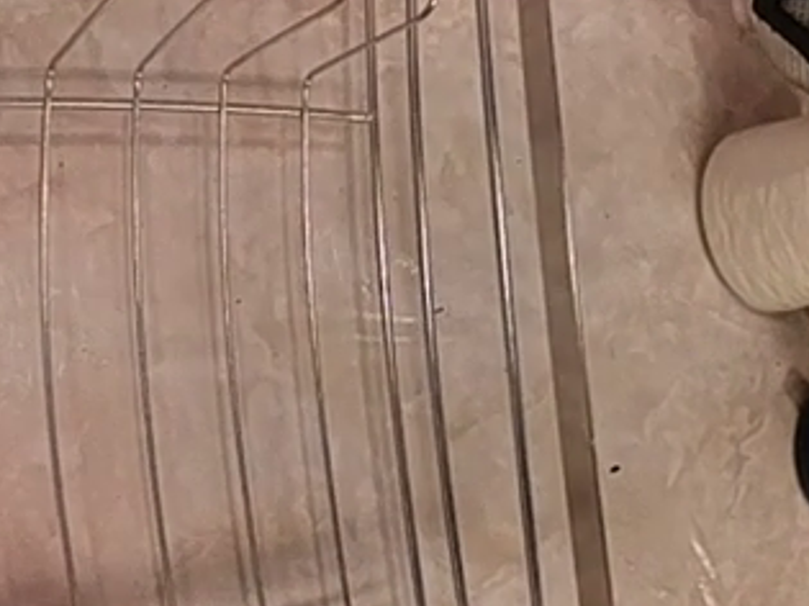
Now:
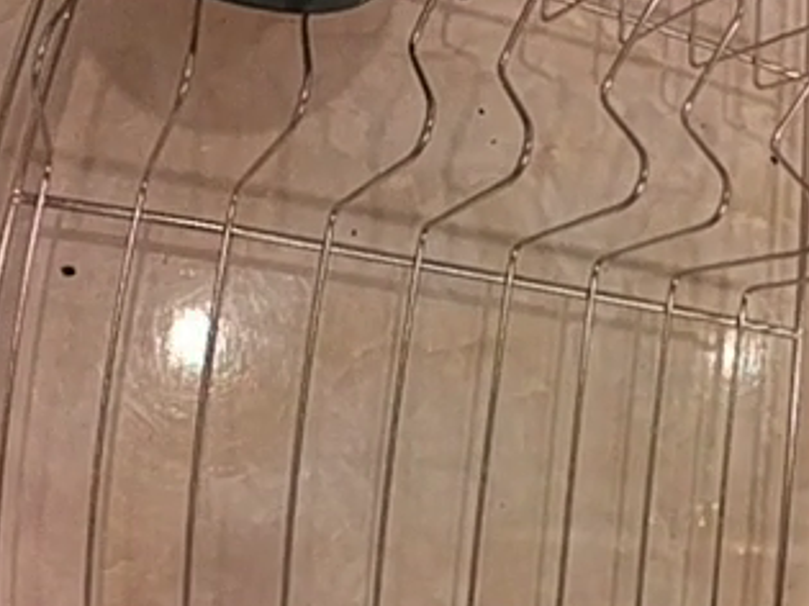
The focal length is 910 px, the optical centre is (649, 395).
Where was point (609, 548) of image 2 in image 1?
[209, 378]
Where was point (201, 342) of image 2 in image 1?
out of view
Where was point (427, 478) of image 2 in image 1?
[2, 335]
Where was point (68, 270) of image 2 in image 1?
out of view
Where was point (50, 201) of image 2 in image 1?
out of view
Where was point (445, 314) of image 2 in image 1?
out of view
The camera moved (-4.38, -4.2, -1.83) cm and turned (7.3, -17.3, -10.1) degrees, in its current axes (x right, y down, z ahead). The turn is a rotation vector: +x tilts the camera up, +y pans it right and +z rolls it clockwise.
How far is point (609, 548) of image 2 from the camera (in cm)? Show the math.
In image 1: (209, 378)
Lens distortion: too large to triangulate
Depth ≈ 33.0 cm
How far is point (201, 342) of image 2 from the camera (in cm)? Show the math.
In image 1: out of view, so can't triangulate
Depth ≈ 26.7 cm
